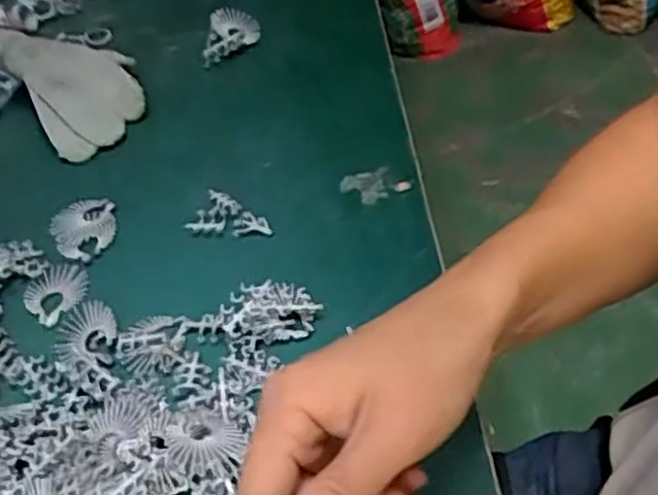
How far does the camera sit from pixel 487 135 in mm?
1662

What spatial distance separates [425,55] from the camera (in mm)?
1848

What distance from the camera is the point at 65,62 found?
58.2cm

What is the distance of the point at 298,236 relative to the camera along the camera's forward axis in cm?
49.0

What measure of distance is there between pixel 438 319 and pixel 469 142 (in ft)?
4.60

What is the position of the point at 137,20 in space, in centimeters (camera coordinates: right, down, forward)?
(-16.5, -19.7, 66.5)

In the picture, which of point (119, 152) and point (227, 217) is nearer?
point (227, 217)

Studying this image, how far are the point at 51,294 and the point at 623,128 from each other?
0.35 metres

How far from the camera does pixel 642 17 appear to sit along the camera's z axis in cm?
178.5

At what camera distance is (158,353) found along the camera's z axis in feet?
1.43

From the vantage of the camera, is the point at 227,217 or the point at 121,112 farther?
the point at 121,112

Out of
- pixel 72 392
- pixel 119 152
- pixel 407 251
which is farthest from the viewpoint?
pixel 119 152

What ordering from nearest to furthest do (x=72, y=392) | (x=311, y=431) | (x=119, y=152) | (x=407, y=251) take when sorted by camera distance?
(x=311, y=431) → (x=72, y=392) → (x=407, y=251) → (x=119, y=152)

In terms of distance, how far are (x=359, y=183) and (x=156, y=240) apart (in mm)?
141

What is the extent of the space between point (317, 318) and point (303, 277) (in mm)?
29

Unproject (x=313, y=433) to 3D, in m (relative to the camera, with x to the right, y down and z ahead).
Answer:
(-0.005, 0.061, 0.245)

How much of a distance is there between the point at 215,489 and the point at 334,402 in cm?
14.1

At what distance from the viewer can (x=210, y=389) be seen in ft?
1.36

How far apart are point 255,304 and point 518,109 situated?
1460mm

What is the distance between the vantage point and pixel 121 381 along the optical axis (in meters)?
0.42

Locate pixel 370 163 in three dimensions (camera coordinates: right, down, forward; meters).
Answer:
(0.029, -0.058, 0.522)

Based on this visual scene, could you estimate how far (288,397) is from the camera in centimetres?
24.9

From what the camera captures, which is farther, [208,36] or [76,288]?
[208,36]
